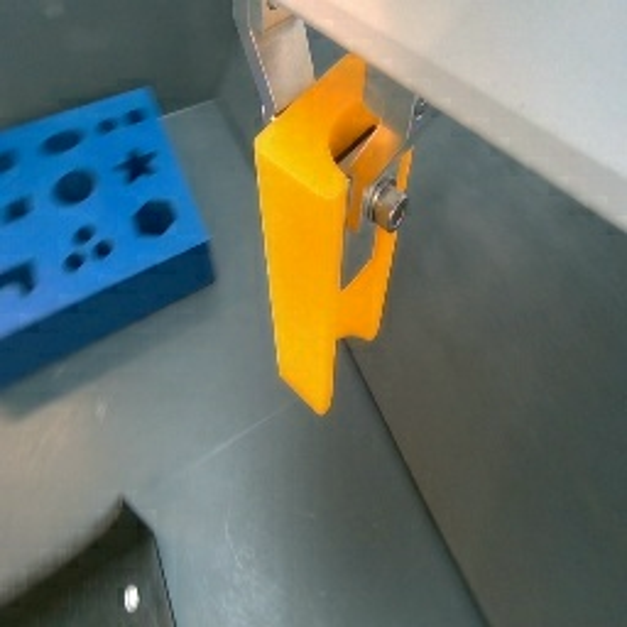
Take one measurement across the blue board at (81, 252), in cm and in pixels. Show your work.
Actual size: about 23.2 cm
Endpoints: (32, 123), (111, 329)
Size in pixels = sqrt((111 - 32)^2 + (329 - 123)^2) = 221 px
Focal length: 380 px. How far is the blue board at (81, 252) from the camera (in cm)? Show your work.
Depth = focal length * actual size / size in pixels = 380 * 23.2 / 221 = 39.9 cm
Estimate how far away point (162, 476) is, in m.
0.327
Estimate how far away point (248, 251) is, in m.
0.443
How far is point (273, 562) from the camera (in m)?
0.302
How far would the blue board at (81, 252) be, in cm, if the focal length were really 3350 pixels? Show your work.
Depth = focal length * actual size / size in pixels = 3350 * 23.2 / 221 = 351.7 cm
